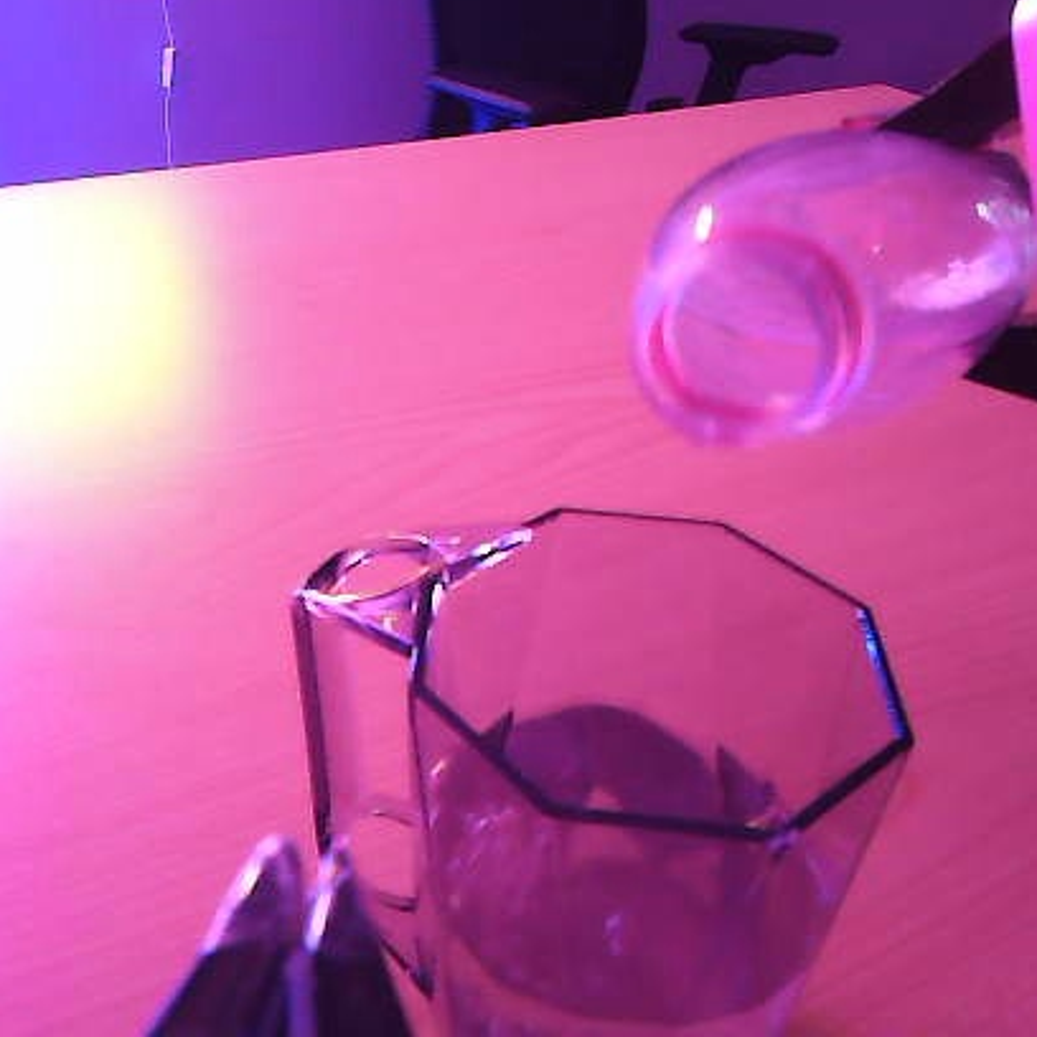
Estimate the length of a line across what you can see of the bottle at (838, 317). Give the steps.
Actual size ≈ 4.9 cm
Edges: (805, 135), (858, 420)
Size in pixels = √((858 - 805)² + (420 - 135)²) = 290 px
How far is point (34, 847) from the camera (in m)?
0.279
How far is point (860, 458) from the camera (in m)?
0.447
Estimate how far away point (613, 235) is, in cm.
65.1
